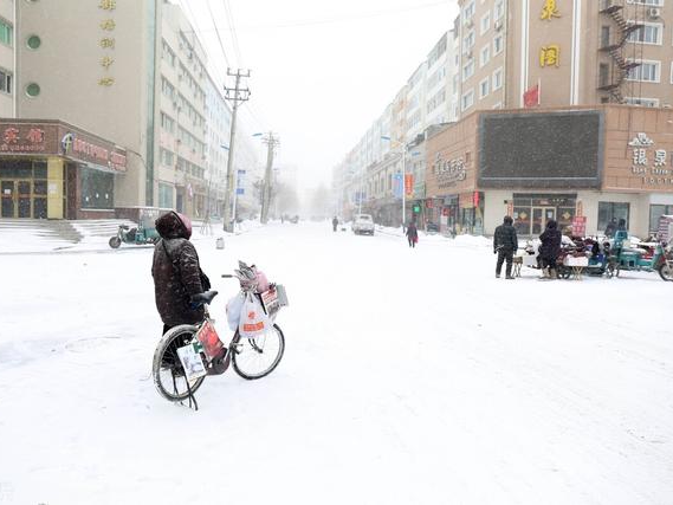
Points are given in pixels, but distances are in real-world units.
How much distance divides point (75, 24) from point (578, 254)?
37773 millimetres

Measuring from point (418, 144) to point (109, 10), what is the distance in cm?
3277

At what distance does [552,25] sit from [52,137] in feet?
111

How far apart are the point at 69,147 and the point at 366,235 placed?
954 inches

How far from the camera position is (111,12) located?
3823 centimetres

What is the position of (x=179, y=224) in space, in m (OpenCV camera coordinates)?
(-1.33, -0.24, 4.55)

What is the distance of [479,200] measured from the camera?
3944 centimetres

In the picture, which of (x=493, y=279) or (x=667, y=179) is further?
(x=667, y=179)

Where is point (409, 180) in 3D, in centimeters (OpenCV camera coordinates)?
(730, -720, 5422)

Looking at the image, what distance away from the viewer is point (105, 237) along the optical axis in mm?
29139

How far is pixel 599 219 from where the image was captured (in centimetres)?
3777

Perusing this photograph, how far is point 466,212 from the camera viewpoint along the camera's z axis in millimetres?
42654

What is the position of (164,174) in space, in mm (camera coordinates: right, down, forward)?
(-15258, -6940, 47815)

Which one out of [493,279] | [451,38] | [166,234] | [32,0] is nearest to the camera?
[166,234]

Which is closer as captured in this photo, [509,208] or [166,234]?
[166,234]

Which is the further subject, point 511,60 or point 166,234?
point 511,60

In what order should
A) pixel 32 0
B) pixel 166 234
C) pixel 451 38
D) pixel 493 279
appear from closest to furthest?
pixel 166 234
pixel 493 279
pixel 32 0
pixel 451 38

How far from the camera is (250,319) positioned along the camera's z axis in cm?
499

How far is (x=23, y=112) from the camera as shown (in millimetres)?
37561

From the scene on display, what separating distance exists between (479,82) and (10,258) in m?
40.6

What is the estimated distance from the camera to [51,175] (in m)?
28.8

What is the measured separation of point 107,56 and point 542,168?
31676mm

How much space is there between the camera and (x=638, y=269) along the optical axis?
15.3 m
